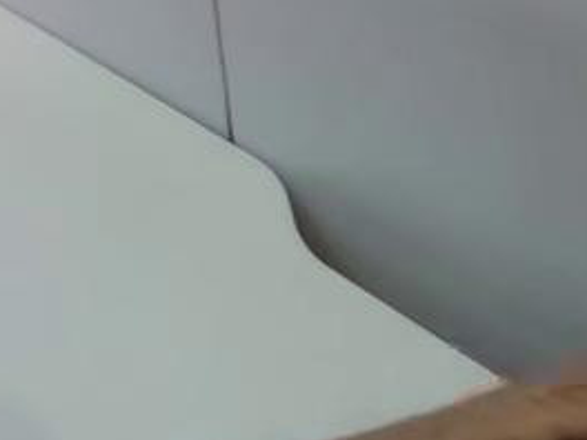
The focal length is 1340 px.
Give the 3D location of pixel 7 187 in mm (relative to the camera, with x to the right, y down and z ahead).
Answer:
(-106, -12, 495)

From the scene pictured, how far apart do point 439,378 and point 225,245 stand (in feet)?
0.313

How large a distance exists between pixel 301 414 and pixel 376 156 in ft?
0.303

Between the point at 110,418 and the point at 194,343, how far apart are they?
0.039 m

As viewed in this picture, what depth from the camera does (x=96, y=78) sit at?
548 millimetres

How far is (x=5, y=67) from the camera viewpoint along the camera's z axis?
0.561 meters

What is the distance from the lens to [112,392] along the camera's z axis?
406mm

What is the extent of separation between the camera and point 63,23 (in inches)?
22.16

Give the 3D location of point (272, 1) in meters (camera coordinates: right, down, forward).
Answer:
(-0.007, -0.070, 0.438)

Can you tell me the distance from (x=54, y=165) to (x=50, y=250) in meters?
0.050

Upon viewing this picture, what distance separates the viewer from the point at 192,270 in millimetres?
449

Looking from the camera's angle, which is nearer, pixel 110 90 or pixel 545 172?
pixel 545 172

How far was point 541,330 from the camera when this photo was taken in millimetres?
415

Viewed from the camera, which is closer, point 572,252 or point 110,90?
point 572,252

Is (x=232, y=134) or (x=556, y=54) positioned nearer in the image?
(x=556, y=54)

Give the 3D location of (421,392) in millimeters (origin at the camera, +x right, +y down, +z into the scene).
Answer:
(37, 51, 396)

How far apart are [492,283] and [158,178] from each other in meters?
0.134

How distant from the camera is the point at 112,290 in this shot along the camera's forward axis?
1.458ft

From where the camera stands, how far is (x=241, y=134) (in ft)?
1.627

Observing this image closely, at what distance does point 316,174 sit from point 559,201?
0.359 feet

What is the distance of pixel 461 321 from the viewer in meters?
0.444
